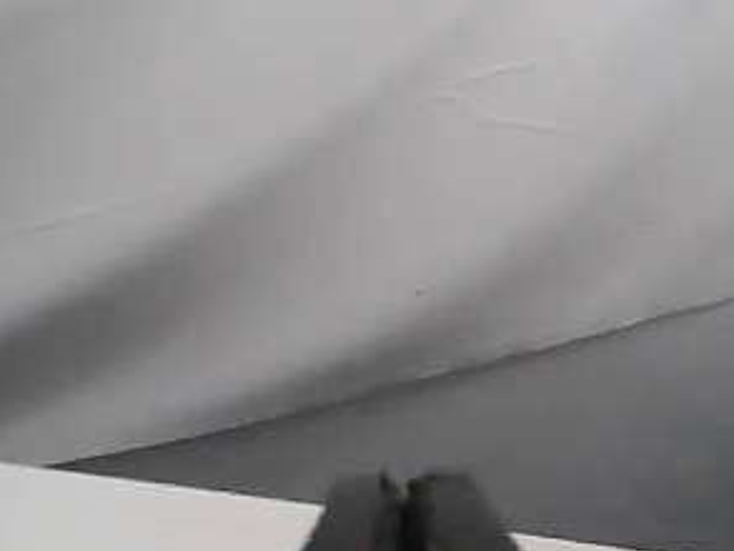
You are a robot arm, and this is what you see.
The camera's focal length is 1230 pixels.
What's the distance from my viewpoint to point (279, 186)?
Options: 138.1 cm | 55.3 cm | 87.4 cm
87.4 cm
What's the distance from my viewpoint to point (399, 209)?
Options: 90.0 cm | 44.2 cm
90.0 cm
What's the distance from my viewpoint to point (46, 151)?
Options: 45.9 cm | 83.5 cm | 13.9 cm | 25.2 cm
83.5 cm
What's the distance from my viewpoint to point (194, 121)?
Options: 10.5 cm | 85.2 cm | 42.4 cm | 21.1 cm
85.2 cm
What's the distance from my viewpoint to point (692, 196)?
Options: 155.9 cm | 254.3 cm | 95.6 cm | 414.8 cm
95.6 cm
What's the distance from my viewpoint to point (667, 406)?
Options: 23.3 cm | 48.2 cm | 11.3 cm | 99.5 cm
99.5 cm
